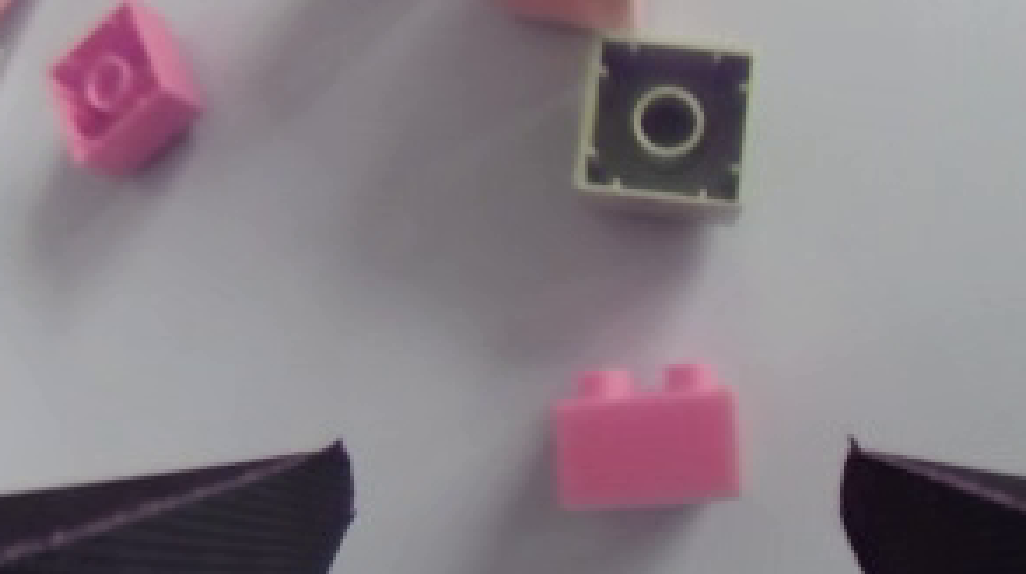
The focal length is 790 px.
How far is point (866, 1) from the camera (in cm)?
16.8
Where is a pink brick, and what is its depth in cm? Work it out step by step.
Pixel: (646, 442)
Endpoints: (554, 443), (736, 431)
Size in pixels = √((736 - 554)² + (443 - 431)²) = 182 px
Actual size ≈ 3.1 cm
Distance from the camera = focal length × actual size / size in pixels = 790 × 3.1 / 182 = 13.5 cm
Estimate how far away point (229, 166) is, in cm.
17.9
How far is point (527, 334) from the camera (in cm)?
16.7
